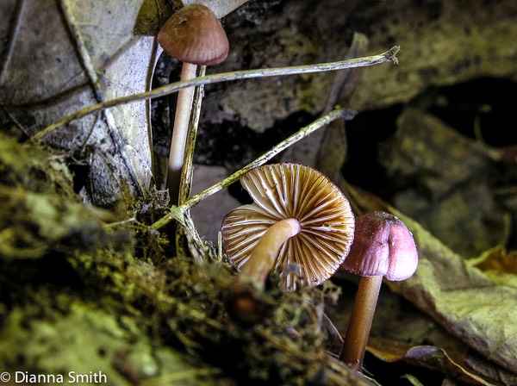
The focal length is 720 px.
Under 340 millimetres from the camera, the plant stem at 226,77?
Yes.
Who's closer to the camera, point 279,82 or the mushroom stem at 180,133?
The mushroom stem at 180,133.
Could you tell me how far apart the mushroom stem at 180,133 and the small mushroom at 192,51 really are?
20 millimetres.
